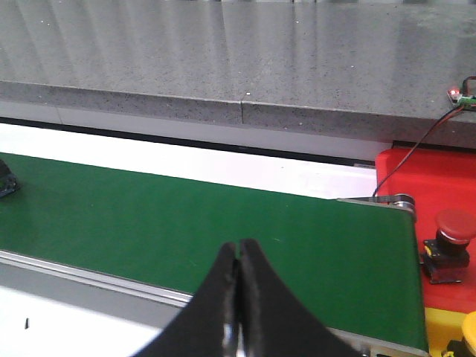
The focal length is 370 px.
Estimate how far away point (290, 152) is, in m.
0.594
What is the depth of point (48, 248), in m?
0.365
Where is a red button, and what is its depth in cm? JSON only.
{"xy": [457, 223], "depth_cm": 34.7}
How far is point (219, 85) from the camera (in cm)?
59.2
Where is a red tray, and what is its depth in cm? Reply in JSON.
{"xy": [439, 178], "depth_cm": 51.1}
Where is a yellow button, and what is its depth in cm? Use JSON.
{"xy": [470, 320], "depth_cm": 27.2}
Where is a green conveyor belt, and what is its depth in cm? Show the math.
Position in the image: (156, 230)
Edge pixels: (21, 186), (419, 282)
Apparent size = √((419 − 21)² + (282 − 186)²) = 409 px
True size ≈ 44.4 cm
Distance from the camera = focal length × true size ÷ apparent size = 370 × 44.4 ÷ 409 = 40.2 cm
